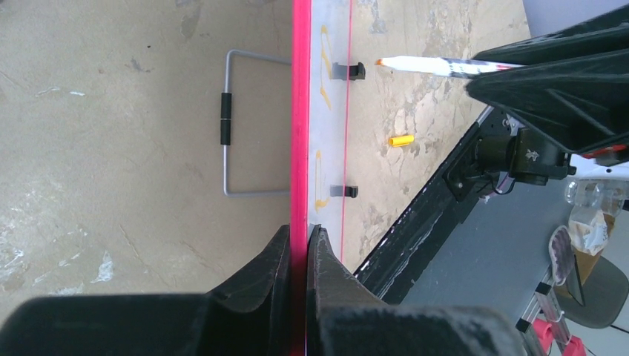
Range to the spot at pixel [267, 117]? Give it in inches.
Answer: I'd say 14.1 in.
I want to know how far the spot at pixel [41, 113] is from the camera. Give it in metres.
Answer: Somewhere near 0.255 m.
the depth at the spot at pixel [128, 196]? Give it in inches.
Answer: Maybe 11.6 in.
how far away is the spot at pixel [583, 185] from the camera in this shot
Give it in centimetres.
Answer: About 84.4 cm from the camera.
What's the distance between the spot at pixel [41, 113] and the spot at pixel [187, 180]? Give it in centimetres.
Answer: About 12.6 cm.
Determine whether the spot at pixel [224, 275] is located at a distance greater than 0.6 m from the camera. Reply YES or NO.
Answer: NO
